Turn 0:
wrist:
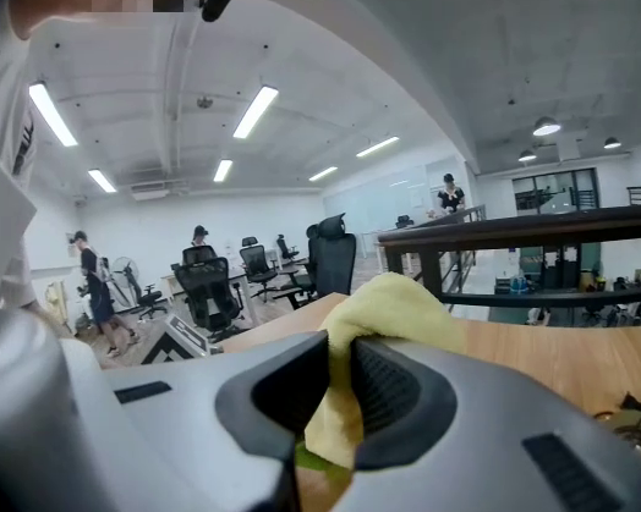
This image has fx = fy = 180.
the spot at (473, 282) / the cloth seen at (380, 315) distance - 263 cm
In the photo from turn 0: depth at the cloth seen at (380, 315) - 9 cm
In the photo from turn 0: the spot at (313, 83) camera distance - 245 cm
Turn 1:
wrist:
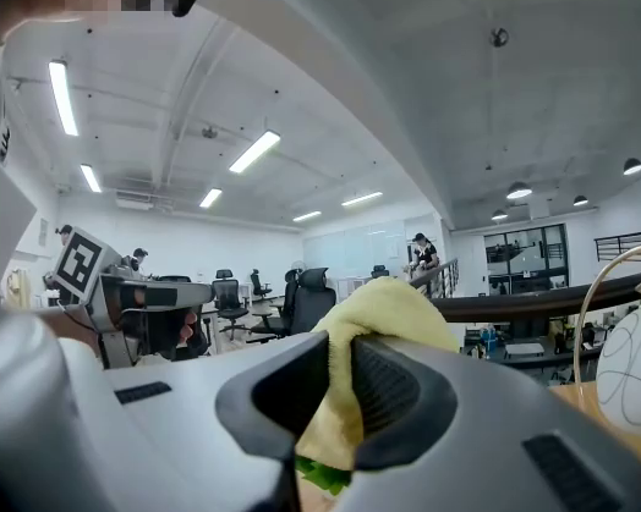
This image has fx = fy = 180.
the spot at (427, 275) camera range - 160 cm
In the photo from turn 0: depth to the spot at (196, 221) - 463 cm
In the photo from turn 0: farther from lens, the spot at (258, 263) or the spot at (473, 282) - the spot at (258, 263)
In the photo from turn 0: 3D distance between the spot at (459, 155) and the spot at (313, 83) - 371 cm
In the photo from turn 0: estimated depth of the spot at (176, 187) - 407 cm
